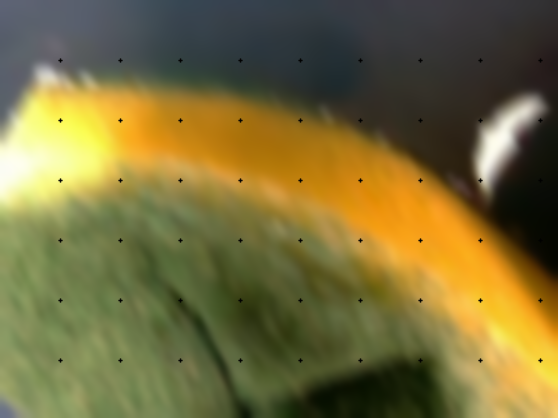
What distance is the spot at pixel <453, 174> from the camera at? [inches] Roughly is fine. 3
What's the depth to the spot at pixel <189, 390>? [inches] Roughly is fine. 3
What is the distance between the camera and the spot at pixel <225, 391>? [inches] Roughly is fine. 3
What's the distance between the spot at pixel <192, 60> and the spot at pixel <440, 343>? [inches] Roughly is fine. 2
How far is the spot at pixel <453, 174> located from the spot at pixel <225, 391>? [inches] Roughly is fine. 2
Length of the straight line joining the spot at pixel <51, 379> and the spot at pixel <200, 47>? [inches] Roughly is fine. 2
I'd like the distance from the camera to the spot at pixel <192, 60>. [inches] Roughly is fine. 3
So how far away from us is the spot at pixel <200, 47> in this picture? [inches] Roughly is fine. 3
